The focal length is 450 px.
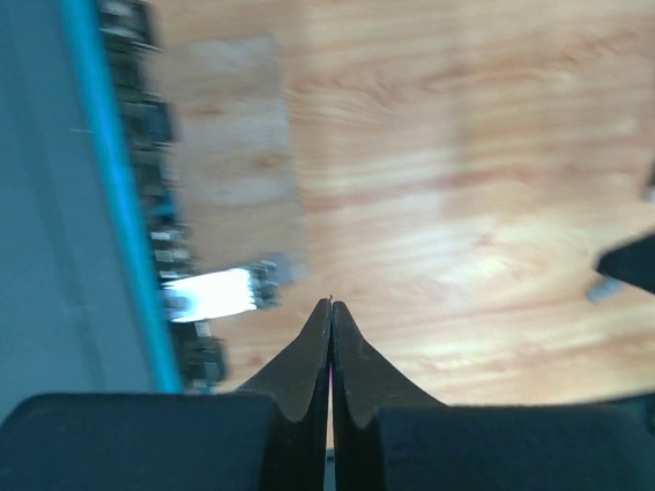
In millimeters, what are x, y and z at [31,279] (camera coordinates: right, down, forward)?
(-78, 9, 119)

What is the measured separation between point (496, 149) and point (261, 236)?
241mm

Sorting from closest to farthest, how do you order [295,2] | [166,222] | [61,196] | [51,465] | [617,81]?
[51,465], [61,196], [166,222], [295,2], [617,81]

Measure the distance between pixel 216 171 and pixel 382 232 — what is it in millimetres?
168

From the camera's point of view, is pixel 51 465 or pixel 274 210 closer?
pixel 51 465

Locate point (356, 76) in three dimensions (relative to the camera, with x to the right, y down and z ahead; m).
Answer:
(0.027, -0.155, 0.413)

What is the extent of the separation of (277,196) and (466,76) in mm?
209

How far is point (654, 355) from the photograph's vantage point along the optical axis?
49.0 centimetres

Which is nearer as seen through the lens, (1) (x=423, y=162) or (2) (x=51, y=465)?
(2) (x=51, y=465)

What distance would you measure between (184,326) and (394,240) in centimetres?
33.0

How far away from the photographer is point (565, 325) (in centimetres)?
47.7

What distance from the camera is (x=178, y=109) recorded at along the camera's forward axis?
40.1 cm

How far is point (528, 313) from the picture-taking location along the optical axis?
0.471 m

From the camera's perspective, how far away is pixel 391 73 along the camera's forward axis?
1.360 feet

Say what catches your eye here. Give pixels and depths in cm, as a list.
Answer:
- flat dark grey-teal metal switch (27, 199): 11.5 cm
- small pale plastic plug (224, 291): 13.4 cm

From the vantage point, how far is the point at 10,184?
0.114 metres

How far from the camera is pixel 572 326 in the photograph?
47.7cm

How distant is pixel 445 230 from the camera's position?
0.448 metres
